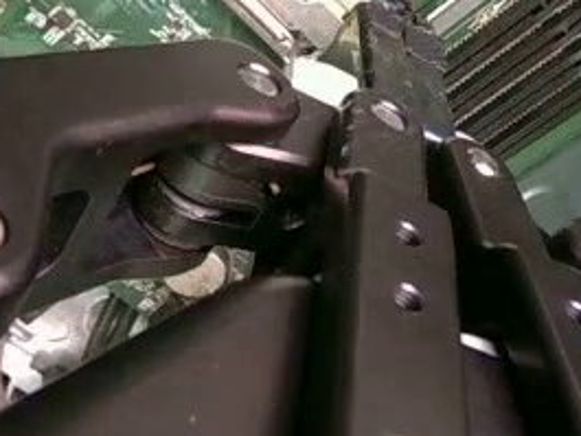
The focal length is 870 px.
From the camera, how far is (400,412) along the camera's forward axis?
7.3 centimetres

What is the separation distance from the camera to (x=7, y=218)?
7.6 centimetres

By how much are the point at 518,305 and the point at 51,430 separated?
5.4 cm

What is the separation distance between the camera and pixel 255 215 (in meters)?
0.117

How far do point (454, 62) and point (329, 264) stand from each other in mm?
150

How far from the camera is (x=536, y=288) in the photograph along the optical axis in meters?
0.099

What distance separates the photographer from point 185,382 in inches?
2.97

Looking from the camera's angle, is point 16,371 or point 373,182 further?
point 16,371

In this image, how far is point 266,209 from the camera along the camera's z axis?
118 millimetres

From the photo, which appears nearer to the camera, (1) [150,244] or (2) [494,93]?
(1) [150,244]

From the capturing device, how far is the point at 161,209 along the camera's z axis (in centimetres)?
11.3

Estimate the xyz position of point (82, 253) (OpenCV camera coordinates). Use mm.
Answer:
(-25, 4, 105)

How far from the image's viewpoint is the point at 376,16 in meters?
0.157

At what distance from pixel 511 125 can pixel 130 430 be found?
0.636 feet

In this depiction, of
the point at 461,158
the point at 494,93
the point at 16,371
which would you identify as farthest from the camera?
the point at 16,371

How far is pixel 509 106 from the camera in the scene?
0.785 feet

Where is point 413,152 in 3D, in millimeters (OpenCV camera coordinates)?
(17, -9, 119)

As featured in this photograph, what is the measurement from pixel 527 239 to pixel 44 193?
0.063 metres

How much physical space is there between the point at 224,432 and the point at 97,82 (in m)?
0.044

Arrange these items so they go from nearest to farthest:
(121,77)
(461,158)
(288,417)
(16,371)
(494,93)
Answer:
(288,417)
(121,77)
(461,158)
(494,93)
(16,371)

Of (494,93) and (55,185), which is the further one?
(494,93)

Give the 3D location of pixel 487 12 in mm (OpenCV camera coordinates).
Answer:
(53, -55, 225)

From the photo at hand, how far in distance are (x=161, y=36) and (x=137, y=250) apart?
5.25 inches
